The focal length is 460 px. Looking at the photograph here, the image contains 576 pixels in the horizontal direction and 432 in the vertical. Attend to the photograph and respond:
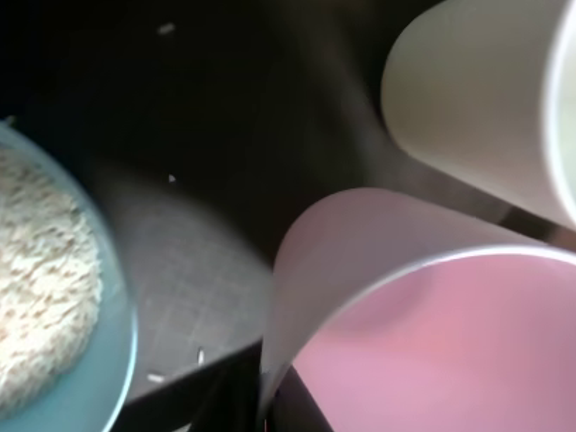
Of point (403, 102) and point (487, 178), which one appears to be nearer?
point (487, 178)

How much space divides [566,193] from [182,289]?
120mm

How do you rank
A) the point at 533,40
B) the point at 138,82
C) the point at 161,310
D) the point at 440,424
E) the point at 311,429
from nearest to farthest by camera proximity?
the point at 311,429 < the point at 533,40 < the point at 440,424 < the point at 138,82 < the point at 161,310

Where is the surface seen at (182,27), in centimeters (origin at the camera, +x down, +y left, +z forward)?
(-6.0, 3.4, 14.3)

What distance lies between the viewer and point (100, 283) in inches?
5.66

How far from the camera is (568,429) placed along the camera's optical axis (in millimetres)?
101

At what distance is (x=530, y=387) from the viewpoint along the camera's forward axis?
0.110m

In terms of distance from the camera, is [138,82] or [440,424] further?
[138,82]

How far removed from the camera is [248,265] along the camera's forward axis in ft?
0.558

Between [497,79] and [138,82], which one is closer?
[497,79]

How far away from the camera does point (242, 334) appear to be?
6.96 inches

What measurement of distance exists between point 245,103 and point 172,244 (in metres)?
0.055

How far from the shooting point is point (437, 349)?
0.137 meters

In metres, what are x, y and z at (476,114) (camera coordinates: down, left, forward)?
(-0.025, -0.045, 0.115)

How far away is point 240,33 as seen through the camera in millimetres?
149

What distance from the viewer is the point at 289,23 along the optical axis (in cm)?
15.4

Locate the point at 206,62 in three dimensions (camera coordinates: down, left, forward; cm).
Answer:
(-5.0, 2.7, 14.8)

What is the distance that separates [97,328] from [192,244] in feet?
0.138

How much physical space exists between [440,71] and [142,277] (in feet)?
0.378

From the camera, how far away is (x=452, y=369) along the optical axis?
0.130m

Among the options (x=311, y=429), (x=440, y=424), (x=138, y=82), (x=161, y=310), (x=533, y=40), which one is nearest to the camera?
(x=311, y=429)

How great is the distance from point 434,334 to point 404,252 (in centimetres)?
7.1

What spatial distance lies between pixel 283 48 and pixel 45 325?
0.391 feet
